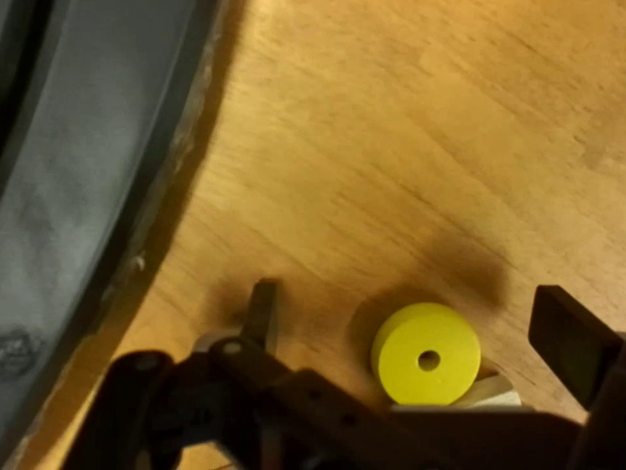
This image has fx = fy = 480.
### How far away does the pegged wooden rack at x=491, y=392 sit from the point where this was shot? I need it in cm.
~16.8cm.

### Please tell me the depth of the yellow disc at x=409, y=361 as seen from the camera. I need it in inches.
~6.4in.

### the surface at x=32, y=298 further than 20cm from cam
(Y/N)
N.

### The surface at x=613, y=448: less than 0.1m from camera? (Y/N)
Y.

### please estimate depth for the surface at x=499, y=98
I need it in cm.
~15.5cm.

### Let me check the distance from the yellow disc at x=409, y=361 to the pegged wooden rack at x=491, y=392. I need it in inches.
~1.3in.

